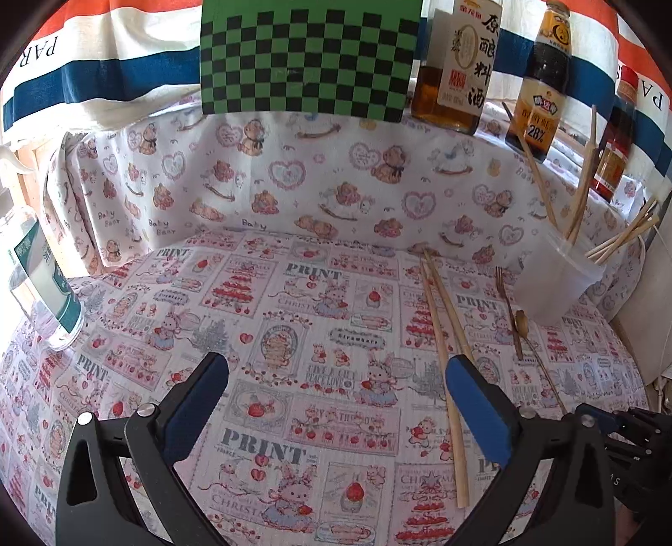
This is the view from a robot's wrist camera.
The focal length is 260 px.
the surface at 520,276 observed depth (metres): 0.255
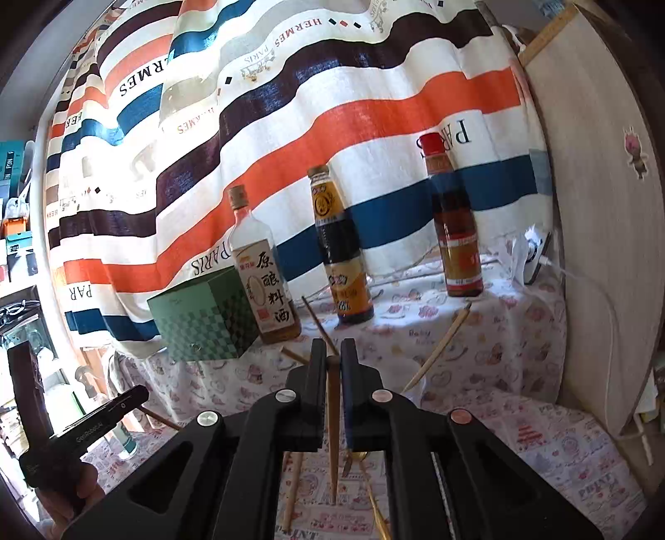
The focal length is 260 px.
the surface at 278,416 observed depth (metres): 0.068
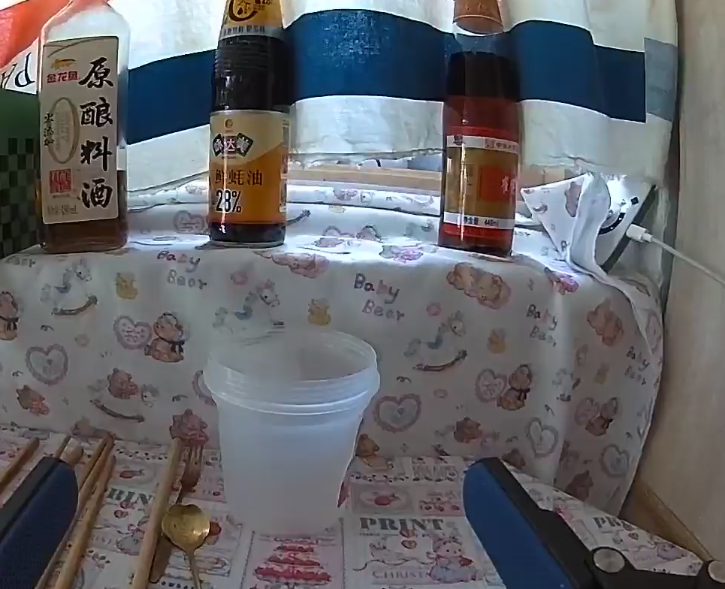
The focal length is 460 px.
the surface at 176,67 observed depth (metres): 0.321
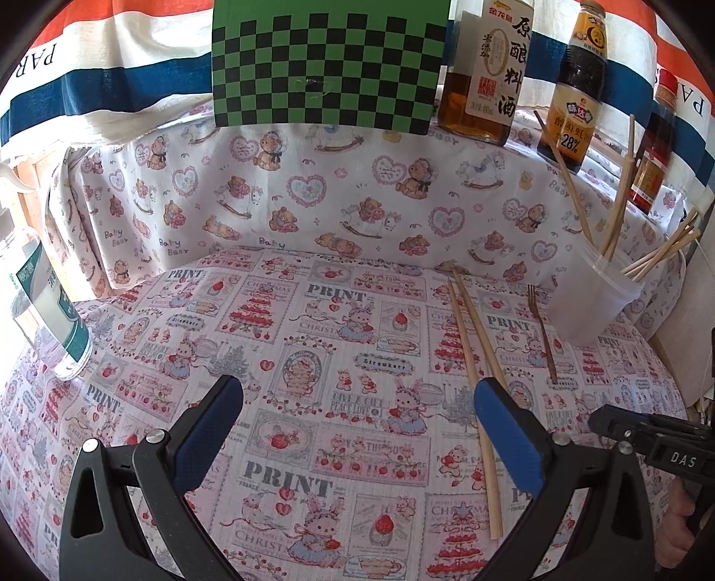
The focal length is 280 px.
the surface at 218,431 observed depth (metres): 0.081
